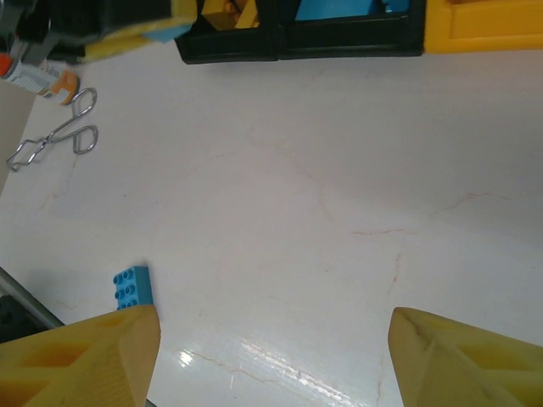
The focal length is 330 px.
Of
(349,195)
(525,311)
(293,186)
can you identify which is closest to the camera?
(525,311)

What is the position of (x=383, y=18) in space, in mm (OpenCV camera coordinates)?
(79, -129, 231)

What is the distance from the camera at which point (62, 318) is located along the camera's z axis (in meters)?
0.425

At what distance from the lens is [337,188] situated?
0.271 m

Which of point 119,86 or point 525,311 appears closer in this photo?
point 525,311

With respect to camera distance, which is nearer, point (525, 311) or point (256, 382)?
point (525, 311)

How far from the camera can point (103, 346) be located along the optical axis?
68mm

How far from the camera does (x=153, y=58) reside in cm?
43.5

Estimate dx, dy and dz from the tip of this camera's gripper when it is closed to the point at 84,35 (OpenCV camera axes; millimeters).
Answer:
(-85, -110, 55)

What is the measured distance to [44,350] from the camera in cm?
7.0

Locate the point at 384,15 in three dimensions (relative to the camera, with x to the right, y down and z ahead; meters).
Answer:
(0.080, -0.131, 0.230)

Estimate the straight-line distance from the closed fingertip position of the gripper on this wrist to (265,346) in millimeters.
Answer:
200

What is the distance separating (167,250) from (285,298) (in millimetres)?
147

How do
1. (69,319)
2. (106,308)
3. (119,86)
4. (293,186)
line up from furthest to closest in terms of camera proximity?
(119,86), (69,319), (106,308), (293,186)

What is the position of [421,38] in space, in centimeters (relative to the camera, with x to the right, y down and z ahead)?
(10.3, -11.2, 22.4)

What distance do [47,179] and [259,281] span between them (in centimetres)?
41.8

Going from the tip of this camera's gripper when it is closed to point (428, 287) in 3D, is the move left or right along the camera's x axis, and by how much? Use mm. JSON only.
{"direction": "right", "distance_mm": 106}

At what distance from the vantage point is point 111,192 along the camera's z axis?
1.386ft

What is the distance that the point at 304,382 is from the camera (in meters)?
0.253

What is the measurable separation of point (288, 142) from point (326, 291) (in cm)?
13.5

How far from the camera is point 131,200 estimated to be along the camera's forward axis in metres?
0.399

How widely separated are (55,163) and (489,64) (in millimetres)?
561

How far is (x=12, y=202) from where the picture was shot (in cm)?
55.9

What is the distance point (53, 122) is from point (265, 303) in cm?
48.5

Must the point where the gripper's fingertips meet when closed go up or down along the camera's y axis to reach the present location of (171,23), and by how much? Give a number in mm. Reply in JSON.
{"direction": "up", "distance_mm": 131}

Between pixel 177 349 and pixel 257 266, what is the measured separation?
0.392ft

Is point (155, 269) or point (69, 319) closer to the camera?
point (155, 269)
